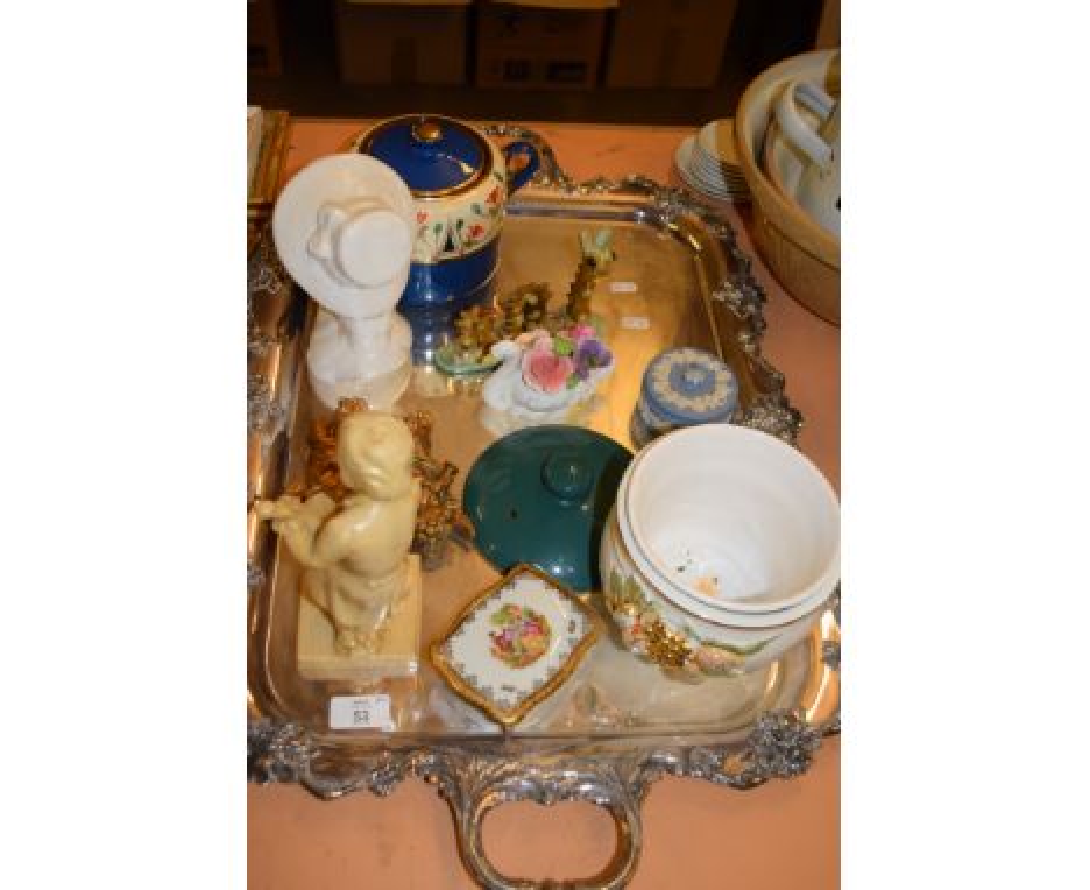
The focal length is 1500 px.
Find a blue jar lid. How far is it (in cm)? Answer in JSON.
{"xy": [429, 152], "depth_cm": 129.2}
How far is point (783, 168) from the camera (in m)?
1.381
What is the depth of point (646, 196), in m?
1.516
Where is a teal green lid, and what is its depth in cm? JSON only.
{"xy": [546, 499], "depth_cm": 124.9}
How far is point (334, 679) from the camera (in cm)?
116.4
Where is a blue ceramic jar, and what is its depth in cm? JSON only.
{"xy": [450, 203], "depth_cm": 129.0}
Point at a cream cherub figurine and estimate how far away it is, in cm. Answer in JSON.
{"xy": [357, 530], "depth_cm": 103.9}
